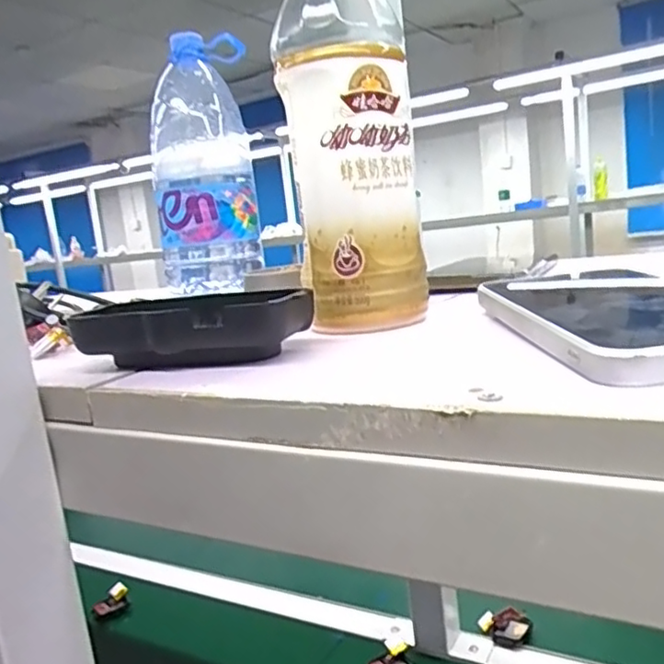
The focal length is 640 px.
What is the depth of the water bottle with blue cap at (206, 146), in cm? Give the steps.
Opposite edges: (191, 32), (214, 289)
Physical size ≈ 25.1 cm
Size in the image = √((214 - 191)² + (289 - 32)²) = 258 px
Depth = focal length × physical size / size in the image = 640 × 25.1 / 258 = 62.3 cm
